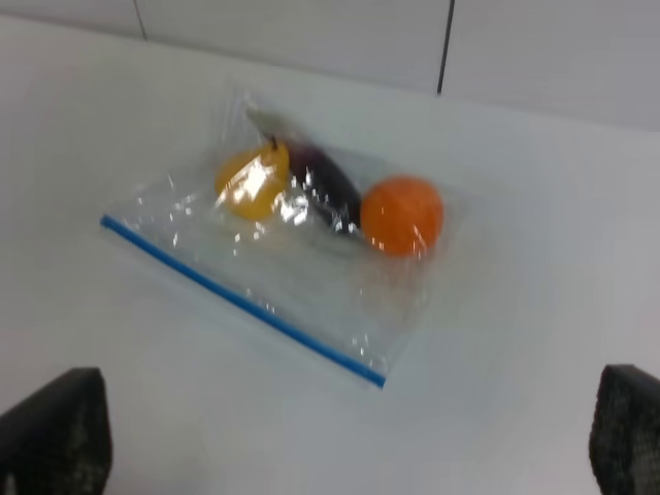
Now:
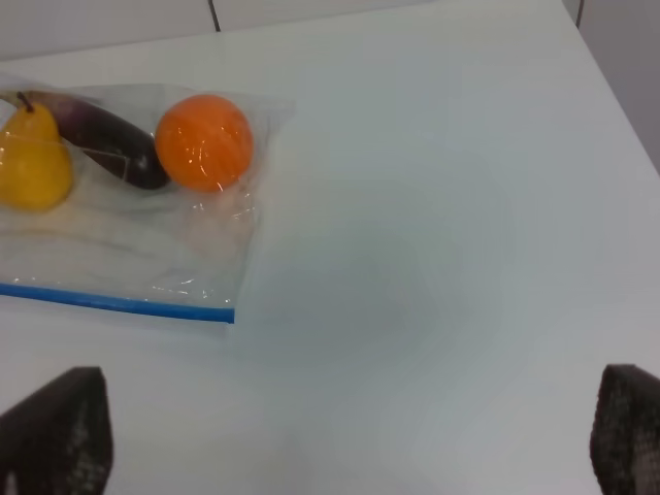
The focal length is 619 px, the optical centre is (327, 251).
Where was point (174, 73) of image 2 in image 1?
[388, 125]
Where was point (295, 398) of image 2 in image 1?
[414, 474]
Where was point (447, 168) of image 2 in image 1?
[606, 311]
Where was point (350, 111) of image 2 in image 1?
[533, 219]
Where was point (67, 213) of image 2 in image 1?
[271, 231]
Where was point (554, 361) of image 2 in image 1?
out of view
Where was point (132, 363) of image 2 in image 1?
[293, 387]
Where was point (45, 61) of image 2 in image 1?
[283, 74]
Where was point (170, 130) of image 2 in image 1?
[378, 199]
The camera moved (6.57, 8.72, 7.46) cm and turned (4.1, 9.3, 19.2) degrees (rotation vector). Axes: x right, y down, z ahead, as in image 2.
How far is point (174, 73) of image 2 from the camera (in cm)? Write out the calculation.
Same point in image 1: (388, 125)
Lens distortion: small
With the camera's turn undone = (388, 125) rotated by (-4.1, -9.3, -19.2) degrees = (252, 173)
Disparity in y = 173 - 73 = 100 px
Pixels from centre = 173 - 251 = -78 px
Depth = (focal length * move down - pixels from centre * move ahead) / disparity = (619 * 8.72 - (-78) * 7.46) / 100 = (5397.68 - (-581.88)) / 100 = 5979.56 / 100 = 59.8 cm
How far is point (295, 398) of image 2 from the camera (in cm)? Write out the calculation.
Same point in image 1: (414, 474)
Lens distortion: small
With the camera's turn undone = (414, 474) rotated by (-4.1, -9.3, -19.2) degrees = (392, 495)
Disparity in x = 392 - 295 = 97 px
Pixels from centre = 392 - 327 = 65 px
Depth = (focal length * move right - pixels from centre * move ahead) / disparity = (619 * 6.57 - 65 * 7.46) / 97 = (4066.83 - 484.9) / 97 = 3581.93 / 97 = 36.9 cm
